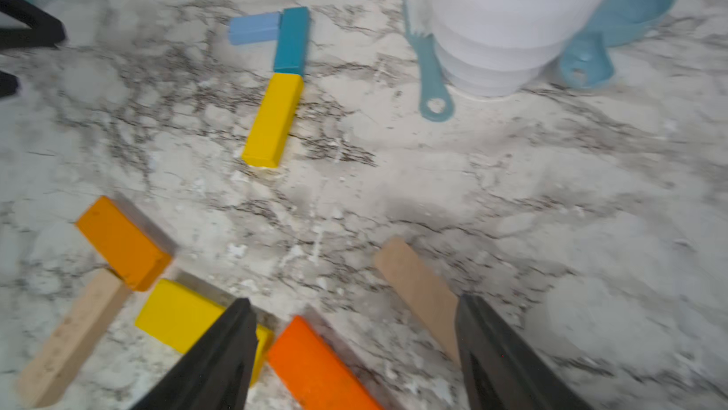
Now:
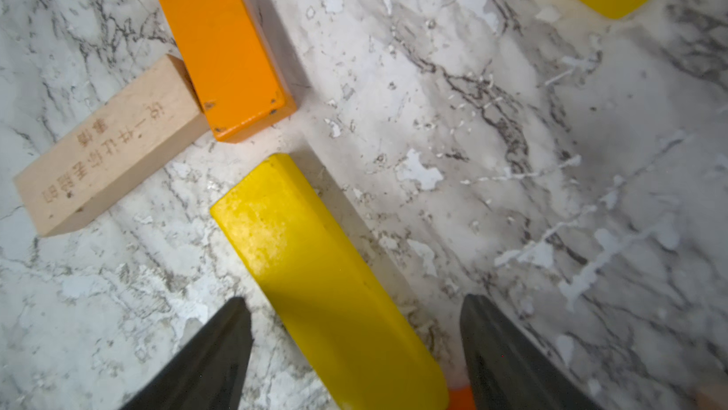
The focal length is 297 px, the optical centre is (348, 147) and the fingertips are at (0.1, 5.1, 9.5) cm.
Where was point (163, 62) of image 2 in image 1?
[99, 270]
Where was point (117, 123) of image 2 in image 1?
[78, 313]
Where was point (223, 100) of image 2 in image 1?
[132, 270]
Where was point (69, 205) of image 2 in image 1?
[50, 375]
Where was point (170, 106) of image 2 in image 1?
[105, 288]
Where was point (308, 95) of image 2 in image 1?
[177, 249]
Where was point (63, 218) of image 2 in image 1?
[47, 386]
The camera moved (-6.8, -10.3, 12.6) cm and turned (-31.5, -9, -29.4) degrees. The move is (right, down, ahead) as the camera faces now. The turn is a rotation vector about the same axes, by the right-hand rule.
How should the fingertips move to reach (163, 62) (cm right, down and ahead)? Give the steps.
Same point in image 1: (99, 270)
Lens distortion: small, but non-square pixels can throw off triangulation
Depth by eye: about 10.5 cm
Right of the camera: about -6.6 cm
Down from the camera: about -2.8 cm
From the fingertips = (right, down, depth) - fingertips = (-6.6, -2.8, 10.5) - (0.1, 5.1, 9.5) = (-6.7, -7.9, 1.0) cm
Is that point where the fingertips would close? no
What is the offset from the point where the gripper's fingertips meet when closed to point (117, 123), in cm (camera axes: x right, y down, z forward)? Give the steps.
Same point in image 1: (78, 313)
Lens distortion: small, but non-square pixels can throw off triangulation
Depth by eye: about 10.6 cm
Right of the camera = (x - centre x) * depth / focal length = (117 - 348) * 10.6 / 297 = -8.2 cm
Down from the camera = (y - centre y) * depth / focal length = (123 - 147) * 10.6 / 297 = -0.9 cm
From the fingertips = (right, down, depth) - fingertips = (-8.2, -0.9, 10.6) - (0.1, 5.1, 9.5) = (-8.3, -6.0, 1.1) cm
Is that point where the fingertips would close? no
